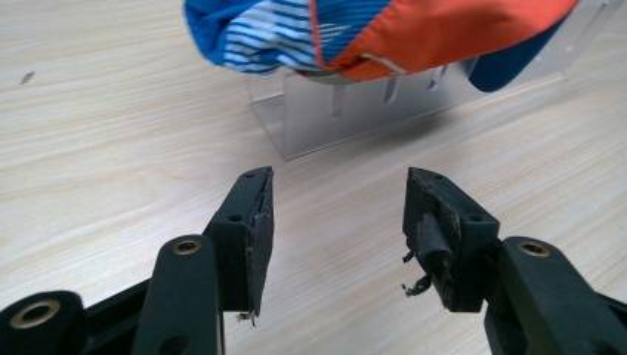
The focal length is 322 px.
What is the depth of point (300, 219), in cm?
18.7
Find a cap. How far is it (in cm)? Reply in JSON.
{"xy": [385, 28], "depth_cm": 10.9}
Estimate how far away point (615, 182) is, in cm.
22.4
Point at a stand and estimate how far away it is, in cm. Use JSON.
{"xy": [348, 111], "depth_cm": 20.1}
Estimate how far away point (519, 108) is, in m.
0.267
